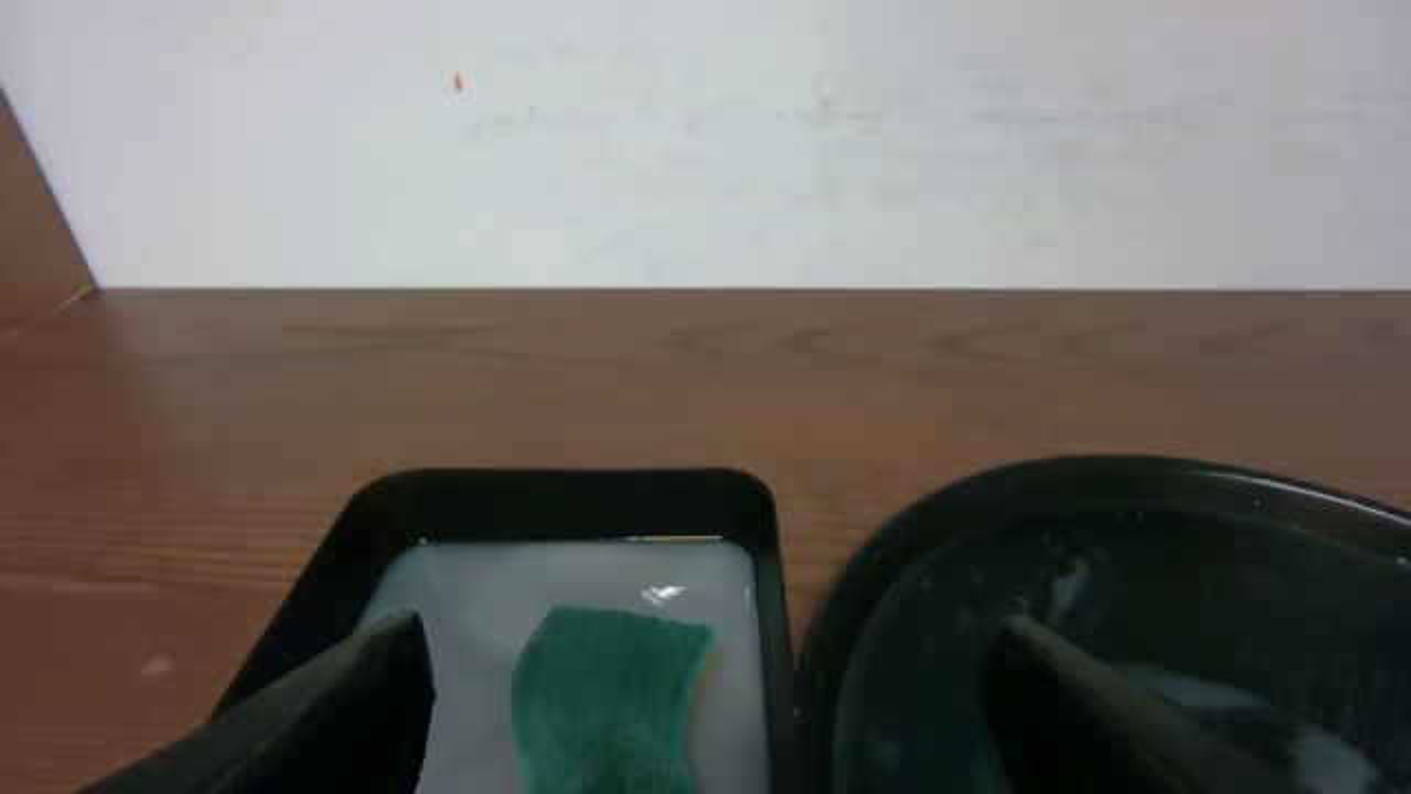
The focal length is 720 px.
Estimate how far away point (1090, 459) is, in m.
0.373
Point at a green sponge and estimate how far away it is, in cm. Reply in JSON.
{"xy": [609, 669], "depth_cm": 24.9}
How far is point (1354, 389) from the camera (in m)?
0.460
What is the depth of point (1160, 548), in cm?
33.8
